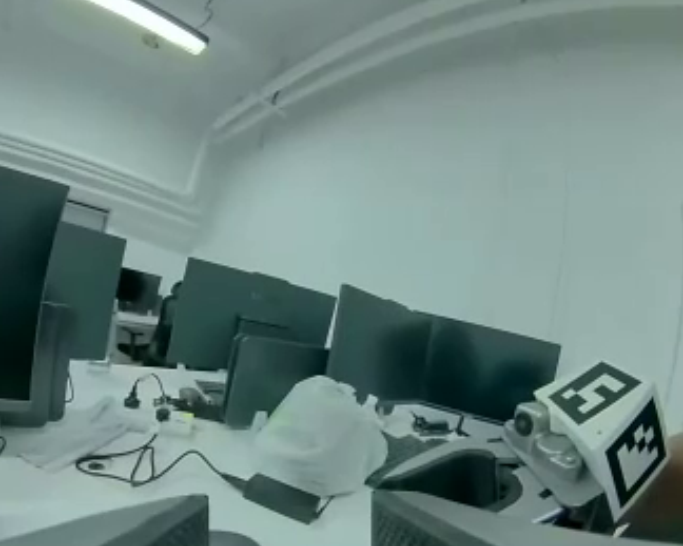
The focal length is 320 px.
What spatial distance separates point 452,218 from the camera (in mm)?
1698

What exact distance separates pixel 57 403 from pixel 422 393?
3.780 feet

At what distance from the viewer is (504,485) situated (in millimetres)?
181

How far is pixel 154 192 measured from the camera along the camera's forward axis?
296.6 centimetres

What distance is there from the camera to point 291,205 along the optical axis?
2582 mm

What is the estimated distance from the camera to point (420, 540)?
0.06 meters

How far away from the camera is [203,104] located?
10.346ft

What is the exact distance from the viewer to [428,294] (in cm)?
165.1

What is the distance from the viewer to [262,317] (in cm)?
98.7

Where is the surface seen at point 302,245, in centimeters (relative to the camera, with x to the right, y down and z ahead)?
(-28.4, -20.7, 236.5)

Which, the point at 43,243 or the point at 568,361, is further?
the point at 568,361

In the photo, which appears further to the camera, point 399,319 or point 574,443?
point 399,319

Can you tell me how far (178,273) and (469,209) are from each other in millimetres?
3139

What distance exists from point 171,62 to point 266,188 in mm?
1571

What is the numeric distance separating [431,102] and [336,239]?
109.1cm

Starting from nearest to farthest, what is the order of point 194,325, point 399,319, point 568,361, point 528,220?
point 194,325, point 399,319, point 568,361, point 528,220

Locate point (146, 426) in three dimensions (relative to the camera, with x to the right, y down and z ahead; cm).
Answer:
(-41.6, 31.9, 54.6)

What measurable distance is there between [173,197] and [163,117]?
84.3 cm

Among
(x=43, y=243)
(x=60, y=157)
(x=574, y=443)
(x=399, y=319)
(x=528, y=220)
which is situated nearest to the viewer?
(x=574, y=443)

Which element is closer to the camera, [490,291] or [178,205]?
[490,291]

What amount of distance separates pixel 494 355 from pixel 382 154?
1487mm

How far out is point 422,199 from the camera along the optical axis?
184.7cm

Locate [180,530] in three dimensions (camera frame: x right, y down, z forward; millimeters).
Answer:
(-49, 78, 69)
